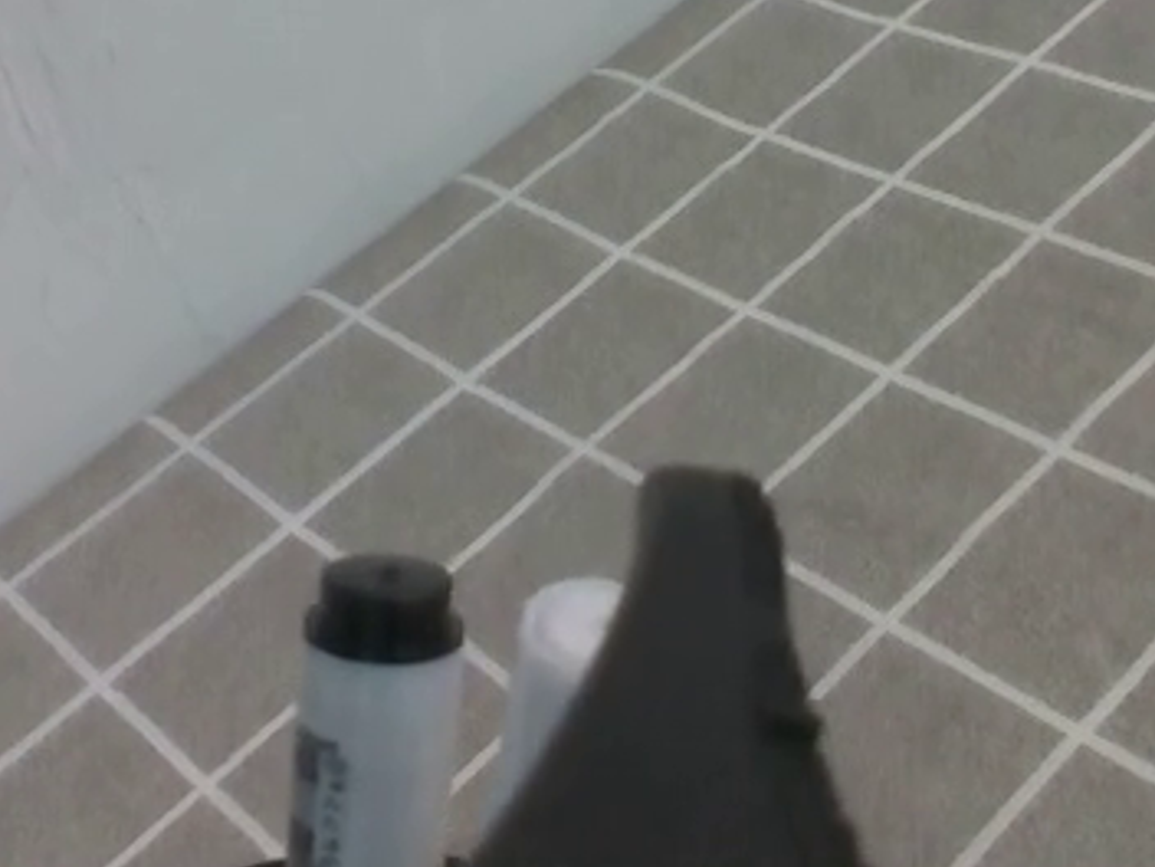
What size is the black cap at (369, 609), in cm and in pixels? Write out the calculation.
Actual size ~ 1.3 cm
Opposite edges: (313, 609), (451, 609)
Size in pixels = 451 - 313 = 138 px
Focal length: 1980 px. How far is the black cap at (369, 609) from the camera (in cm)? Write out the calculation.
Distance = focal length * actual size / size in pixels = 1980 * 1.3 / 138 = 18.7 cm
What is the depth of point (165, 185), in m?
0.432
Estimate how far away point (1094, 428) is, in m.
0.356
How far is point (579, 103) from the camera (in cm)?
48.5
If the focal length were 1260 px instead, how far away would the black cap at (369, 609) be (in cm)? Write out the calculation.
Distance = focal length * actual size / size in pixels = 1260 * 1.3 / 138 = 11.9 cm
